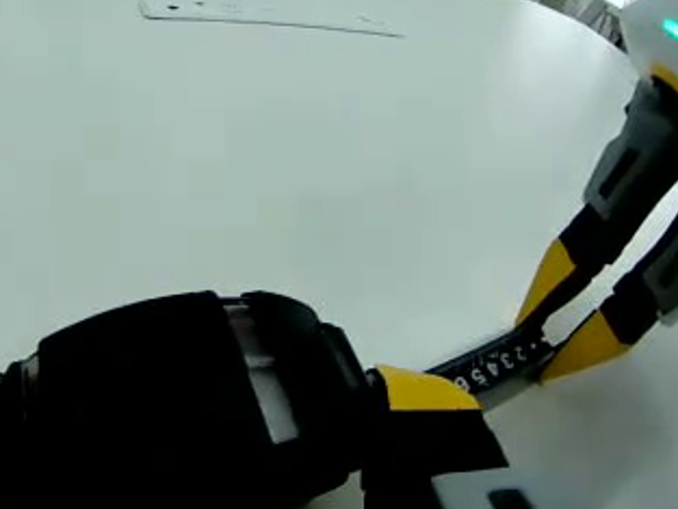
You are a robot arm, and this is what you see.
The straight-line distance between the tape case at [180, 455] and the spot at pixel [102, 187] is 6.4 inches.
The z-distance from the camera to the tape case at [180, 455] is 2.8 inches.
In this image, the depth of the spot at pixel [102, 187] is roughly 7.6 inches.
